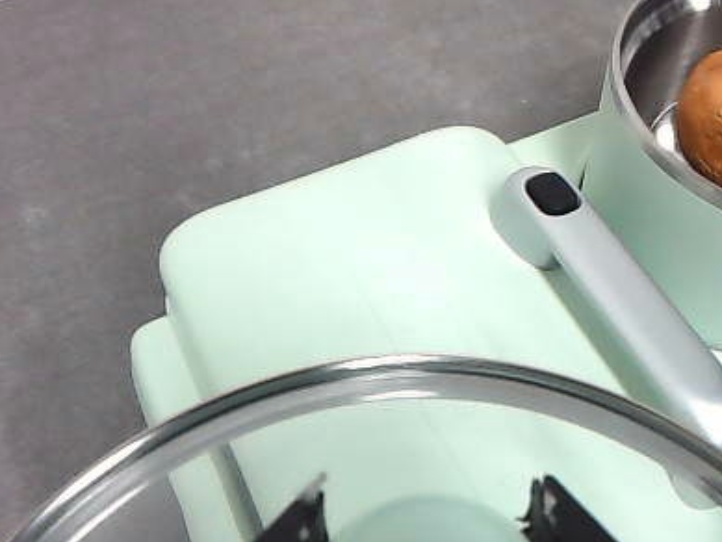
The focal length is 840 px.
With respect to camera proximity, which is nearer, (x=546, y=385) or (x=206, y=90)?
(x=546, y=385)

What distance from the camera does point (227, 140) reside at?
51.7 centimetres

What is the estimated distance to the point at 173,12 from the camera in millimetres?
591

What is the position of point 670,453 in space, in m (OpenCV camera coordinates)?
(0.062, 0.037, 0.165)

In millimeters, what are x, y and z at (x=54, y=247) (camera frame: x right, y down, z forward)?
(-164, -12, 473)

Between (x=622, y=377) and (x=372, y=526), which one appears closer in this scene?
(x=372, y=526)

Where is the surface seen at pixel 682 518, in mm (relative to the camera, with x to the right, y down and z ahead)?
(108, 83, 273)

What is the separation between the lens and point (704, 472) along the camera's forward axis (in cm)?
16.0

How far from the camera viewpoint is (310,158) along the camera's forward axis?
19.84 inches

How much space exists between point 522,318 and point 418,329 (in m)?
0.04

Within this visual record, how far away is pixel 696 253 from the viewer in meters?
0.32

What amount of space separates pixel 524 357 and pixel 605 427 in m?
0.14

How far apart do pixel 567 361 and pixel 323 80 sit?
296 mm

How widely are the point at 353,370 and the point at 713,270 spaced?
7.67 inches

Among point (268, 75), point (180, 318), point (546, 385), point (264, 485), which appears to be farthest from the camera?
point (268, 75)

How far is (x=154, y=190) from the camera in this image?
494 mm

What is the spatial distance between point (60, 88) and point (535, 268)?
349 mm

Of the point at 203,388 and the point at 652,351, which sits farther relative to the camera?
the point at 203,388

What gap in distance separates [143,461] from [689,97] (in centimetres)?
28.6

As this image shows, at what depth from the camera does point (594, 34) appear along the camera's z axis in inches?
22.08

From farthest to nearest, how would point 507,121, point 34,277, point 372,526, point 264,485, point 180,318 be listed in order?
point 507,121, point 34,277, point 180,318, point 264,485, point 372,526

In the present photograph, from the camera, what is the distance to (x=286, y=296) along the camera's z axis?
339 mm

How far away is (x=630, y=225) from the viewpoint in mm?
340
